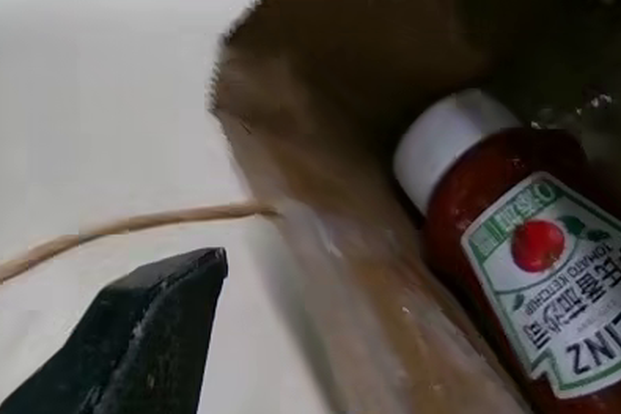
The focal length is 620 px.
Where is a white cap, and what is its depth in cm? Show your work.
Pixel: (451, 140)
Opposite edges: (401, 184), (494, 99)
Apparent span = √((494 − 401)² + (184 − 99)²) = 126 px
True span ≈ 4.2 cm
Depth = focal length × true span ÷ apparent span = 620 × 4.2 ÷ 126 = 20.7 cm
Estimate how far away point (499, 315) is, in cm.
17.7
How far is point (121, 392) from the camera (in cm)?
6.4
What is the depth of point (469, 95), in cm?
20.8
